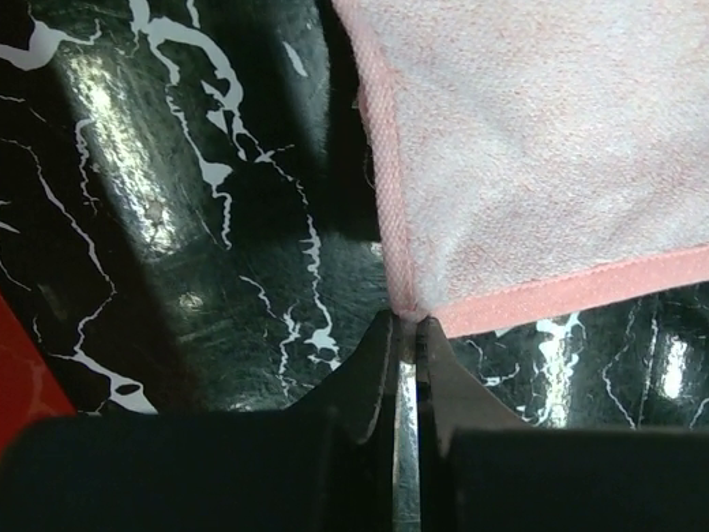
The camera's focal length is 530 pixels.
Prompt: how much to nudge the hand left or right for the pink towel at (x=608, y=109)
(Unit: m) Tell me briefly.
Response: That's 0.062 metres right.

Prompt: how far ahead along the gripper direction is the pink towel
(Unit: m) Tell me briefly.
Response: The pink towel is 0.064 metres ahead.

